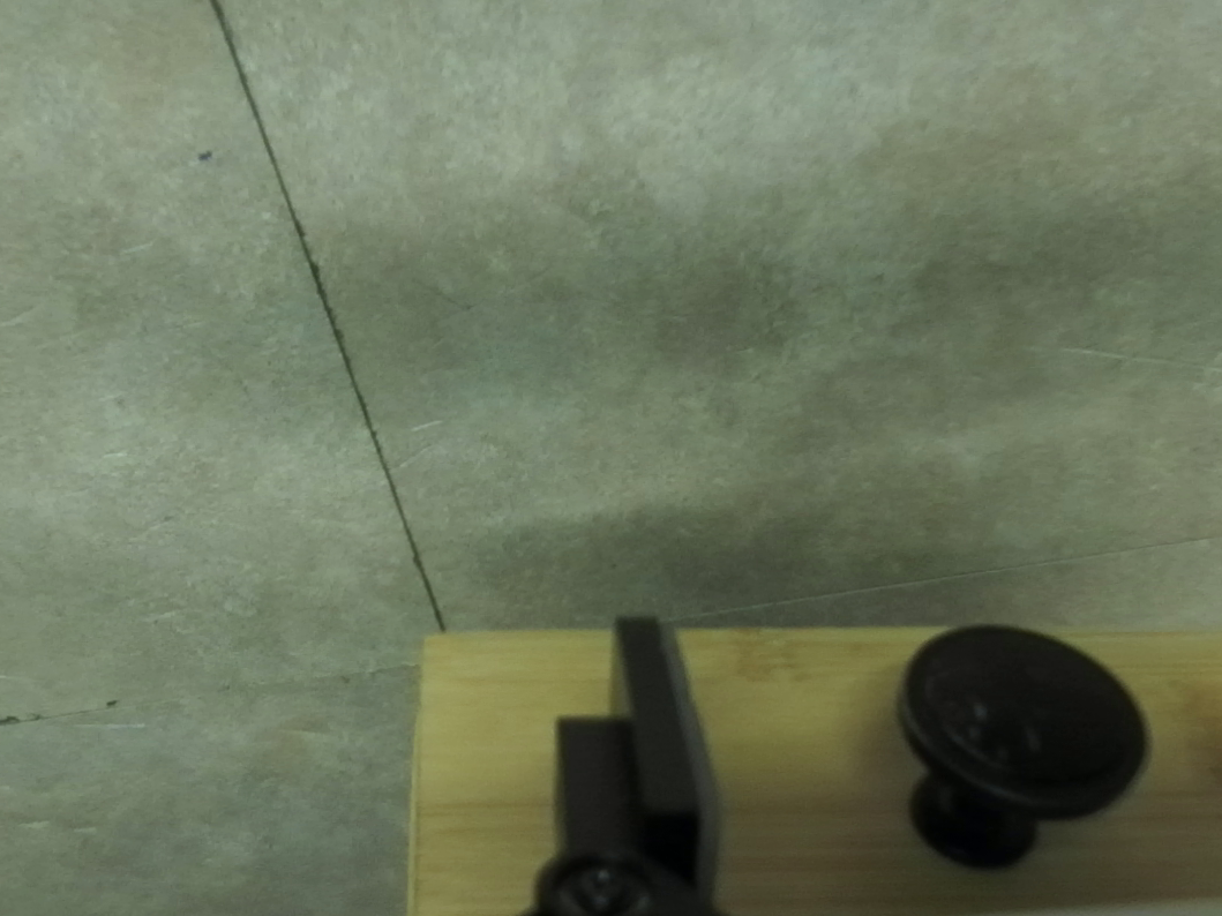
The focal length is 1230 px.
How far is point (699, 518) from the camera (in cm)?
29.4
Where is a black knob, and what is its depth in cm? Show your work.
Position in the image: (1017, 715)
Edges: (945, 634), (1058, 818)
Size in pixels = √((1058 − 945)² + (818 − 634)²) = 216 px
Actual size ≈ 2.9 cm
Distance from the camera = focal length × actual size / size in pixels = 1230 × 2.9 / 216 = 16.5 cm
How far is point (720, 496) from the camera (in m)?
0.288
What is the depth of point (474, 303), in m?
0.248
